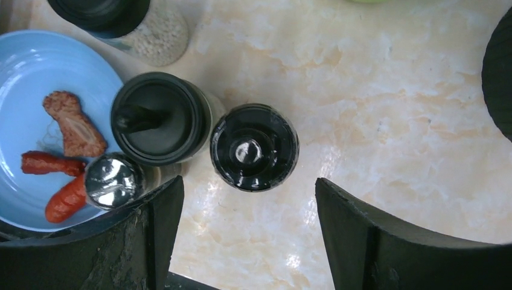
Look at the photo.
the depth move for the blue plate @ 48,63 to reach the black-capped jar @ 166,114, relative to the camera, is closer
If the robot picked up the black-lidded jar @ 255,138, it would carry it to the black-capped jar @ 166,114 by moving it to the left in the frame.
The position of the blue plate @ 48,63, relative to the black-lidded jar @ 255,138 in the camera's left/right, up/down and forward/back directions, is 21.4cm to the left, 8.2cm up and 11.5cm forward.
Sliding the blue plate @ 48,63 over to the black-capped jar @ 166,114 would move it in the image in this vertical direction: down.
